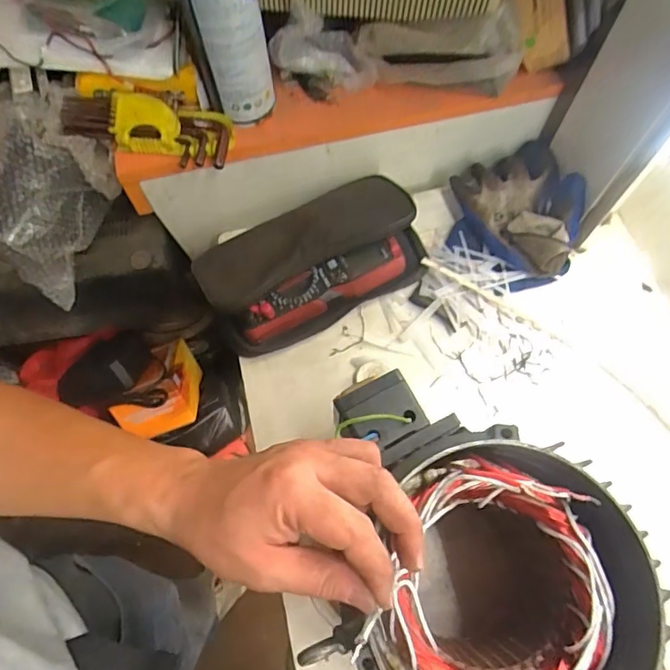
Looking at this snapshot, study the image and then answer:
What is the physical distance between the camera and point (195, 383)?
32.35 inches

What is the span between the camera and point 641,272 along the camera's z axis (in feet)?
1.84

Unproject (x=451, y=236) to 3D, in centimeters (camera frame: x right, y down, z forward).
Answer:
(13.5, -11.4, 59.0)

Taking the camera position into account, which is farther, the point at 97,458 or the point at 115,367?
the point at 115,367

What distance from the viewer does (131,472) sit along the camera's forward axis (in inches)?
11.61

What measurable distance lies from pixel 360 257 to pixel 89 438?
0.32 metres

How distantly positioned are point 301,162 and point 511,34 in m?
0.23

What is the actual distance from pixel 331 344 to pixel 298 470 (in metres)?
0.29

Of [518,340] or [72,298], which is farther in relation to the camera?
[72,298]

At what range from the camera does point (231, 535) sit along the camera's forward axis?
259 millimetres

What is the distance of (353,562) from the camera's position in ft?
0.83

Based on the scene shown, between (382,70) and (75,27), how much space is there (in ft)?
0.96

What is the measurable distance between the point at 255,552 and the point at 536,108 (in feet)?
1.72

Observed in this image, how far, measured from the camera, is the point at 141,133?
49.6 cm

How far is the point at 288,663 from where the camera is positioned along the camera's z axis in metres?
1.10

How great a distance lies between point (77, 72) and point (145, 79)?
0.07 meters

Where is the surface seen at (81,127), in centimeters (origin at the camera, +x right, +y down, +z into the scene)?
(-25.3, -20.8, 50.9)

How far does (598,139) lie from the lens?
51.3 centimetres

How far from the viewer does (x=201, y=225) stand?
60.5cm

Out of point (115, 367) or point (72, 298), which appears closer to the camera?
point (72, 298)

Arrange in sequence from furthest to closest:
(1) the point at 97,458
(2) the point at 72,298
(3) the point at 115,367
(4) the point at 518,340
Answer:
(3) the point at 115,367, (2) the point at 72,298, (4) the point at 518,340, (1) the point at 97,458

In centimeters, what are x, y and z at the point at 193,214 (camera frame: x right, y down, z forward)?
(-16.2, -13.7, 58.4)

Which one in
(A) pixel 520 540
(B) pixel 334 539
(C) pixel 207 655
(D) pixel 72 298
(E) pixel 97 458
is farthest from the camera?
(C) pixel 207 655
